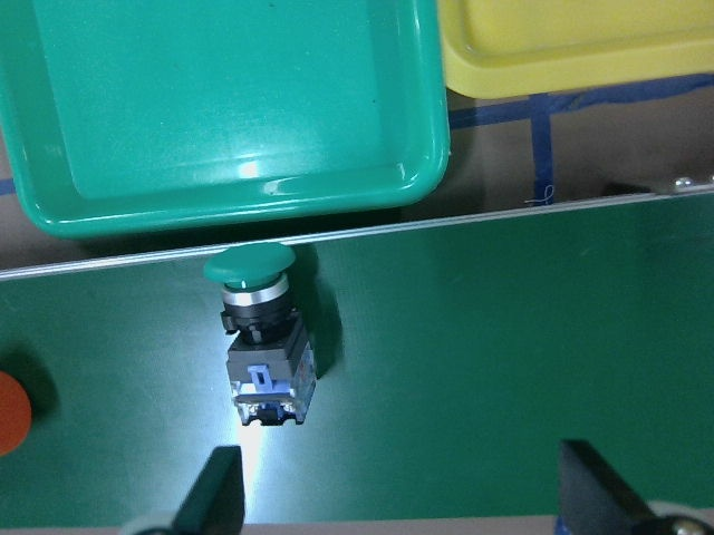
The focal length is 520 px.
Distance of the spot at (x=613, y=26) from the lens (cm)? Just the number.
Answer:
26.3
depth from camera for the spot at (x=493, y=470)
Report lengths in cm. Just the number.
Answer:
25.2
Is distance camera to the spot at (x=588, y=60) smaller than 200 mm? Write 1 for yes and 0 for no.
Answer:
0
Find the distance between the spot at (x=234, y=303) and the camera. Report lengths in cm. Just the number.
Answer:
21.7
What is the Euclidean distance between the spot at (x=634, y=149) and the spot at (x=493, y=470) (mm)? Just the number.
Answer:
183
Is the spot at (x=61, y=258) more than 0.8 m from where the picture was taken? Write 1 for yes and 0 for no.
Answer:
0
